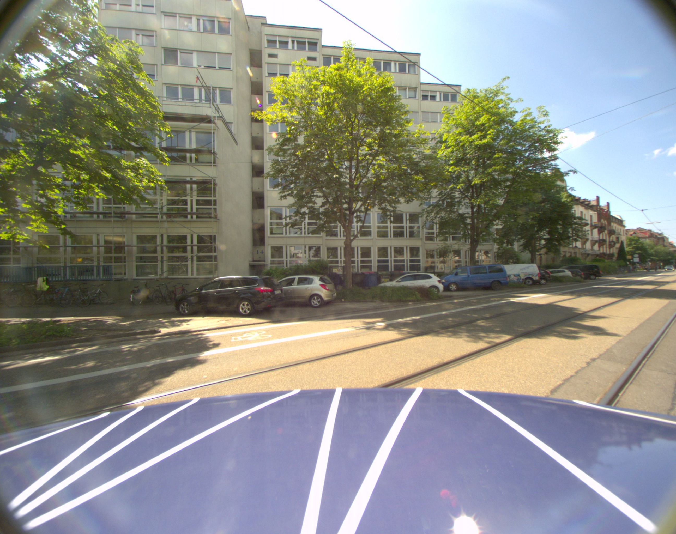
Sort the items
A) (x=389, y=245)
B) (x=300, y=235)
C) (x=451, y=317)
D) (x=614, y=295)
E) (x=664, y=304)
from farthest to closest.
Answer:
1. (x=389, y=245)
2. (x=300, y=235)
3. (x=614, y=295)
4. (x=664, y=304)
5. (x=451, y=317)

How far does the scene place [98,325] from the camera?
8304 millimetres

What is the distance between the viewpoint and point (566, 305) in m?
10.4

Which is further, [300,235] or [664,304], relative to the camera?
[300,235]

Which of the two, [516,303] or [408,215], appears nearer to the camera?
[516,303]

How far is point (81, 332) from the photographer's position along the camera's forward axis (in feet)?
23.5

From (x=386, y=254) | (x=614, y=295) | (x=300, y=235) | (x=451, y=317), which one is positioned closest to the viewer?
(x=451, y=317)

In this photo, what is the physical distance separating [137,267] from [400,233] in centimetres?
2620

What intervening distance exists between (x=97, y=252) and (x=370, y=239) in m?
21.4

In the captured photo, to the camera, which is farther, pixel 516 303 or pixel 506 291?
pixel 506 291

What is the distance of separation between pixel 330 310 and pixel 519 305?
28.1 ft

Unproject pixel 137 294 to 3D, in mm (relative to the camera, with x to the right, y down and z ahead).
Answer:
(-10507, 1302, 12339)

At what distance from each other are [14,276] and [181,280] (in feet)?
25.8

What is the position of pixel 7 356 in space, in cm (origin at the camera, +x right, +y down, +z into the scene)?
(-676, 177, 484)

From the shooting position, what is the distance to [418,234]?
26.4 meters

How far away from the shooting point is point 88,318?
9.46 meters

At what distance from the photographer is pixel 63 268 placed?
1461 centimetres

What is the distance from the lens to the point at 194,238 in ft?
50.8

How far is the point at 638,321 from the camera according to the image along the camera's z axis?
7.17m

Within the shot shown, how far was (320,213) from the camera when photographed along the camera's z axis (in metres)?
14.9

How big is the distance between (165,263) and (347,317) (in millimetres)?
13364

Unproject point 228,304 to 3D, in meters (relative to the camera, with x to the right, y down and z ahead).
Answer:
(-4.10, 1.30, 8.75)

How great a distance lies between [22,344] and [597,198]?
320ft
